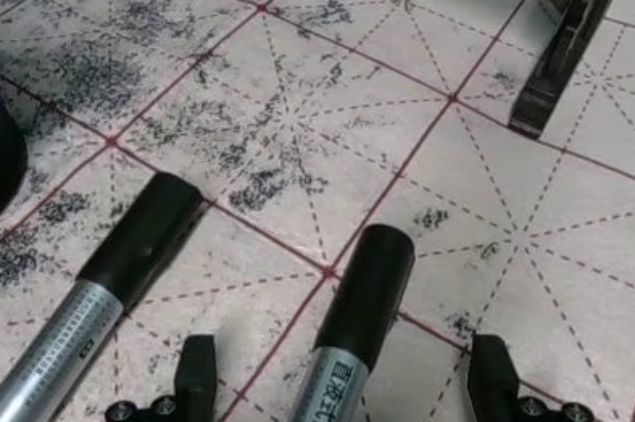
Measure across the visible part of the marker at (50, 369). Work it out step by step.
True span ≈ 1.6 cm
Opposite edges: (25, 351), (72, 385)
Span in pixels = sqrt((72 - 25)^2 + (385 - 351)^2) = 58 px
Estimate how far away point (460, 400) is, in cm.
18.8
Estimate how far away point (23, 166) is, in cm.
23.5
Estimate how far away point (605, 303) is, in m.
0.209
